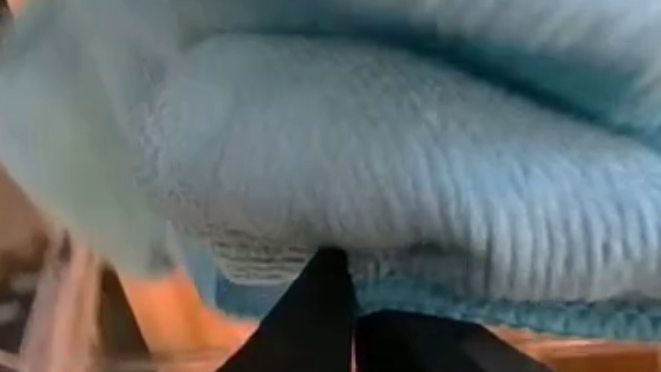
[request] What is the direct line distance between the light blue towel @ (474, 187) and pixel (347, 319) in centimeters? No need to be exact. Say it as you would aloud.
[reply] Three centimetres
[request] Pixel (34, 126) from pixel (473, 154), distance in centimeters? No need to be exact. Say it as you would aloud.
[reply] Twelve centimetres
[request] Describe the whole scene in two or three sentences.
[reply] A thick, ribbed, light blue cloth fills most of the view, with folds running across it. Black gripper fingers reach up to it from the bottom edge. Behind it is a blurry background with orange and brown tones.
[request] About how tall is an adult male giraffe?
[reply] An adult male giraffe is about 5 to 5.5 metres tall.
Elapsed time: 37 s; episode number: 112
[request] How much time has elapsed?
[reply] 37 seconds
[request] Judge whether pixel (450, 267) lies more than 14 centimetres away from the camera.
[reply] No
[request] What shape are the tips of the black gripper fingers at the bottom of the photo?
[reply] Pointed, roughly triangular
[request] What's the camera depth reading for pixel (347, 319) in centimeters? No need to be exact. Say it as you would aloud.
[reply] Eight centimetres
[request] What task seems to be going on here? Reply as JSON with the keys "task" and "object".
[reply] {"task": "handling or folding fabric", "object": "light blue ribbed cloth"}
